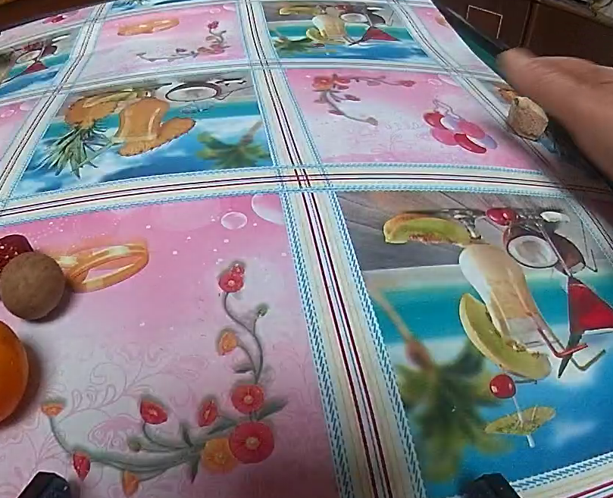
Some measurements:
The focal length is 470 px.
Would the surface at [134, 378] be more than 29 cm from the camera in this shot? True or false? false
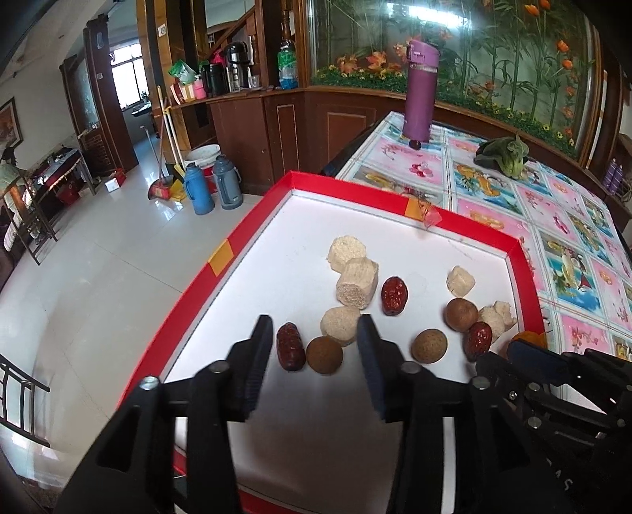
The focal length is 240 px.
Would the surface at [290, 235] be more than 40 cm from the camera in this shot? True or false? false
